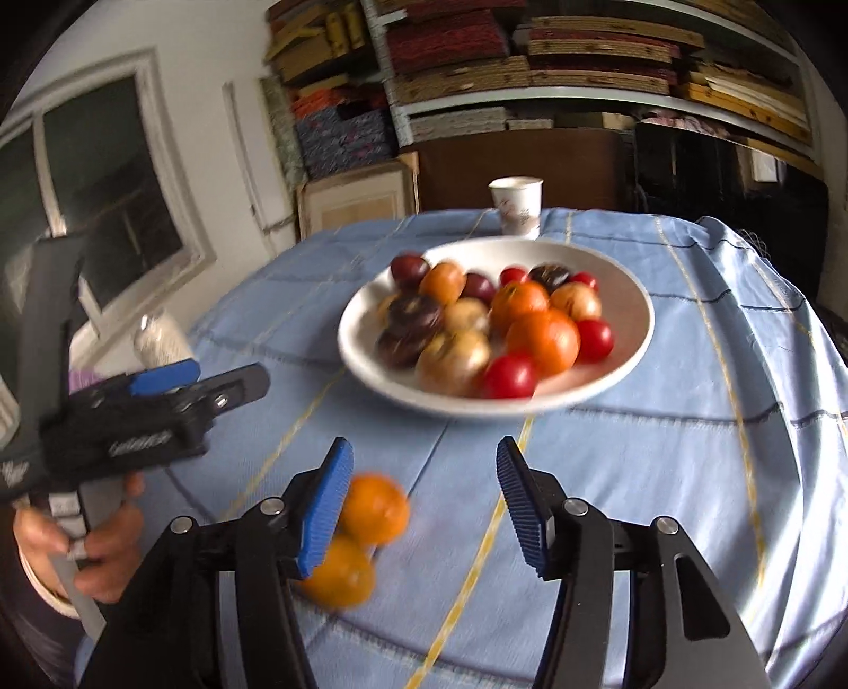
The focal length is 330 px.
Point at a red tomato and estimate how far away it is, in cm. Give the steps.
Pixel: (510, 376)
Edge pixels: (484, 375), (537, 375)
Apparent size = 537 - 484 = 53 px
Physical size ≈ 3.1 cm
Depth = focal length · physical size / apparent size = 330 · 3.1 / 53 = 19.3 cm
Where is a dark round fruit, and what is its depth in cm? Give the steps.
Pixel: (413, 314)
Edge pixels: (387, 315), (442, 315)
Apparent size = 442 - 387 = 55 px
Physical size ≈ 4.0 cm
Depth = focal length · physical size / apparent size = 330 · 4.0 / 55 = 24.0 cm
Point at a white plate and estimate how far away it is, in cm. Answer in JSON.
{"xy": [628, 309], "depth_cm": 22.5}
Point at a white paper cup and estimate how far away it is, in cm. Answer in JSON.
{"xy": [517, 197], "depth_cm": 38.5}
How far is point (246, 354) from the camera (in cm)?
33.6
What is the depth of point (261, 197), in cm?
128.5
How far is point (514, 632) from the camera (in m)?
0.105
